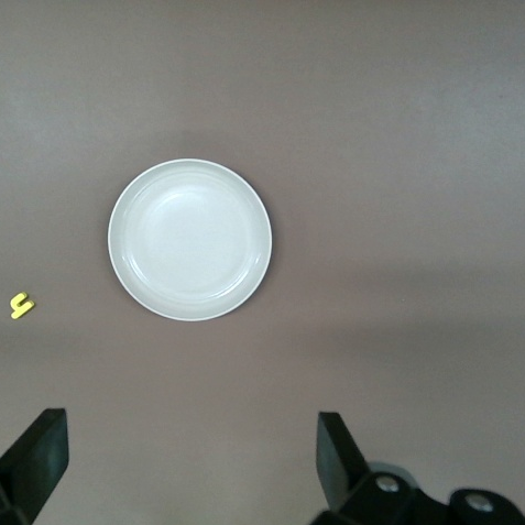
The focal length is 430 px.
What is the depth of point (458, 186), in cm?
51.7
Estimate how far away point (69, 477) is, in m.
0.61
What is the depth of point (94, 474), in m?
0.61
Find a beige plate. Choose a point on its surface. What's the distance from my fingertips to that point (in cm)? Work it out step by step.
Where the fingertips would meet: pixel (196, 420), depth ≈ 16.4 cm
Beige plate: pixel (189, 239), depth ≈ 53.6 cm
Ahead = object depth − fingertip depth = 53.6 − 16.4 = 37.2 cm
Right of the fingertips ≈ -3.2 cm
Down from the fingertips ≈ -9.3 cm
Total distance = √(ahead² + right² + down²) = √(37.2² + (-3.2)² + (-9.3)²) = 38.5 cm
